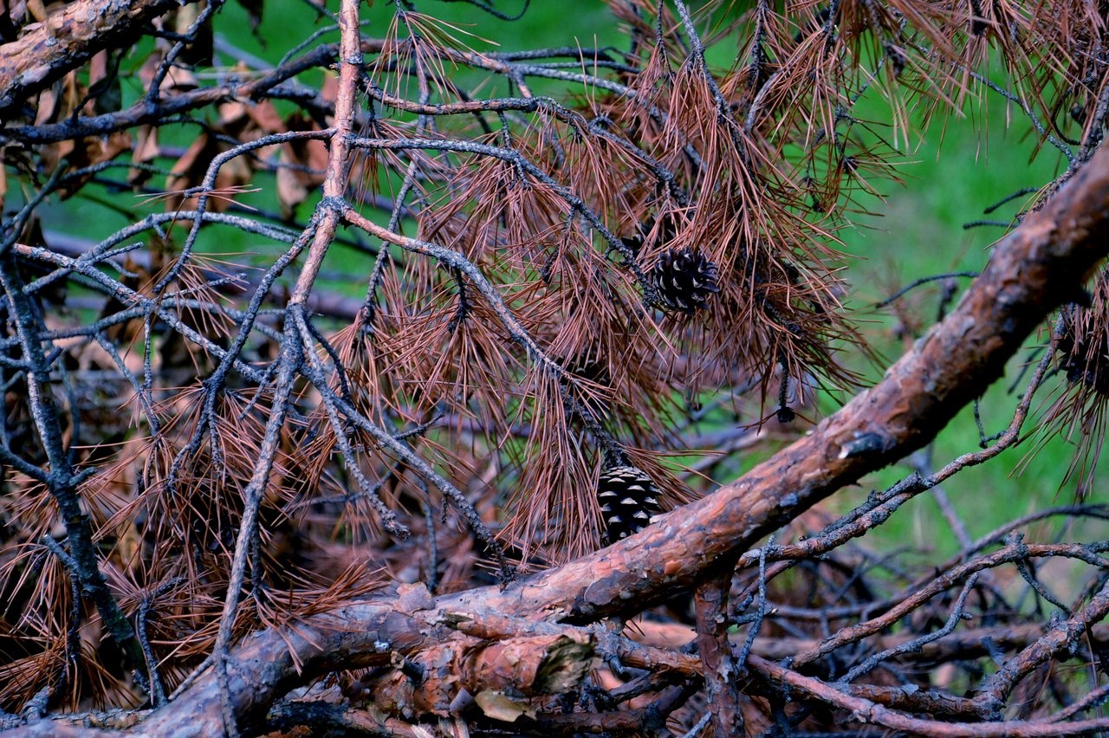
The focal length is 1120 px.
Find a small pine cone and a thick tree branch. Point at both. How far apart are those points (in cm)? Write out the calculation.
Small pine cone: at (625, 501), depth ≈ 75.5 cm
Thick tree branch: at (732, 508), depth ≈ 66.0 cm
Difference across the image ≈ 5.7 cm
Depth difference = 75.5 - 66.0 = 9.5 cm
Straight-line distance = √(difference across the image² + depth difference²) = √(5.7² + 9.5²) = 11.1 cm
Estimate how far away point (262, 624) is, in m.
0.727
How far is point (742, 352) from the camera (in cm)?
86.0
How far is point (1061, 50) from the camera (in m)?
0.788
